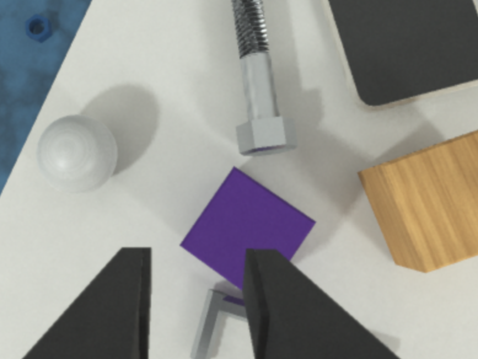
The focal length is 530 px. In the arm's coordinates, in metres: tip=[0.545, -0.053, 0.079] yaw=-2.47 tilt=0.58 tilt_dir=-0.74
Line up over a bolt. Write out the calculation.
Bolt: pixel (257, 69)
Where the gripper would land: (205, 253)
Offset right in the picture ≈ 0.026 m
Offset up in the picture ≈ 0.087 m
Picture right, in the arm's axes = (cos(yaw), sin(yaw)) = (cos(-2.47), sin(-2.47)) = (-0.783, -0.622)
Picture up, in the arm's axes = (-sin(yaw), cos(yaw)) = (0.622, -0.783)
Move = offset right × picture right + offset up × picture up = 0.026 × (-0.783, -0.622) + 0.087 × (0.622, -0.783) = (0.034, -0.084) m
New position = tip + move = (0.545, -0.053) + (0.034, -0.084) = (0.579, -0.137) m
Length of the move = √(0.034² + (-0.084)²) = 0.091 m
Lined up before the move (within 0.02 m)? 0.091 ≥ 0.02, so no
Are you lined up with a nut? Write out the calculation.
Nut: pixel (36, 21)
Where the gripper would land: (205, 253)
Offset right in the picture ≈ -0.094 m
Offset up in the picture ≈ 0.122 m
Picture right, in the arm's axes = (cos(yaw), sin(yaw)) = (cos(-2.47), sin(-2.47)) = (-0.783, -0.622)
Picture up, in the arm's axes = (-sin(yaw), cos(yaw)) = (0.622, -0.783)
Move = offset right × picture right + offset up × picture up = -0.094 × (-0.783, -0.622) + 0.122 × (0.622, -0.783) = (0.149, -0.037) m
New position = tip + move = (0.545, -0.053) + (0.149, -0.037) = (0.694, -0.090) m
Length of the move = √(0.149² + (-0.037)²) = 0.154 m
Lined up (within 0.02 m)? 0.154 ≥ 0.02, so no
